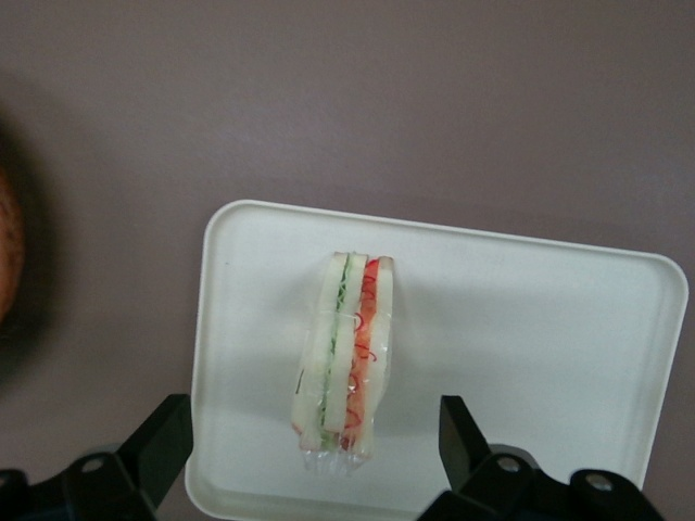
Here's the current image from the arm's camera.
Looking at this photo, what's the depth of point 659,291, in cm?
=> 33 centimeters.
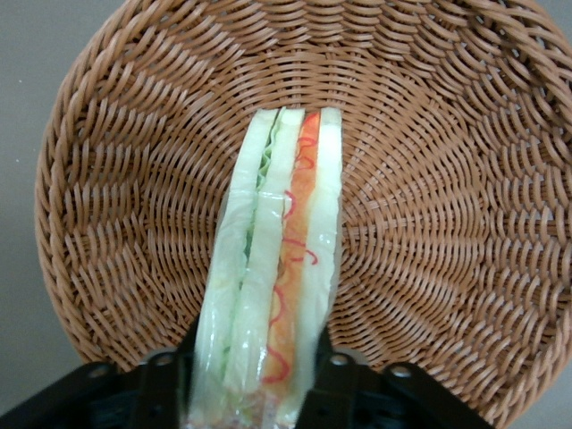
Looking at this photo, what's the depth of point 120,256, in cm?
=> 21 centimeters.
